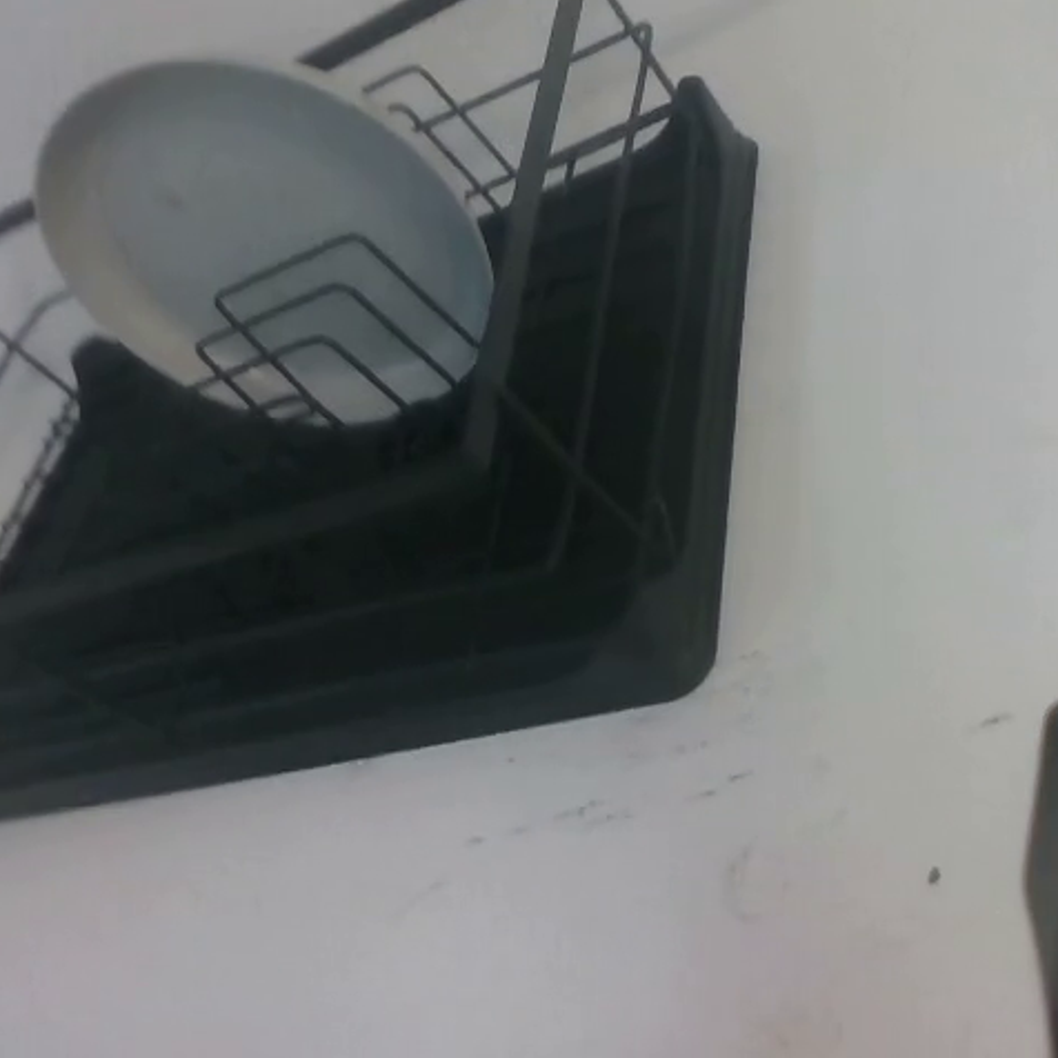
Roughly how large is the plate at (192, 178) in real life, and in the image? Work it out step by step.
Real span: about 17.7 cm
Edges: (105, 81), (422, 399)
Span in pixels = sqrt((422 - 105)^2 + (399 - 81)^2) = 449 px
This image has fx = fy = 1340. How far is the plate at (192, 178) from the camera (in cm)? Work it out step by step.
Distance = focal length * real span / span in pixels = 1340 * 17.7 / 449 = 52.8 cm
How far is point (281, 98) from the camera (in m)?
0.497
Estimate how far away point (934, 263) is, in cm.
51.4
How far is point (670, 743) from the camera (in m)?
0.441
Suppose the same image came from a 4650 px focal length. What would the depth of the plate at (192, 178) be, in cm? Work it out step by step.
Distance = focal length * real span / span in pixels = 4650 * 17.7 / 449 = 183.3 cm
